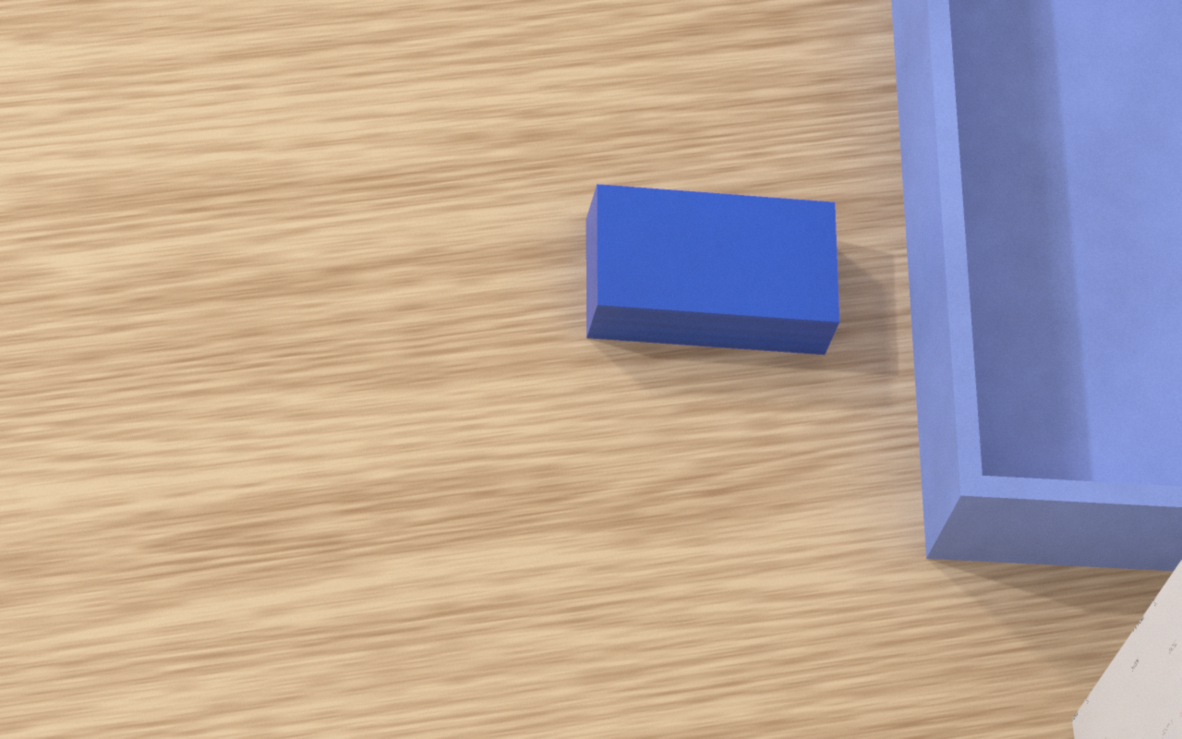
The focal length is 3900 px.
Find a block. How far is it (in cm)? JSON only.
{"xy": [711, 270], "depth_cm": 117.9}
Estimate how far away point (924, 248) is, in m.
1.194
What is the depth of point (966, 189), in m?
1.228
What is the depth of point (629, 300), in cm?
116.9
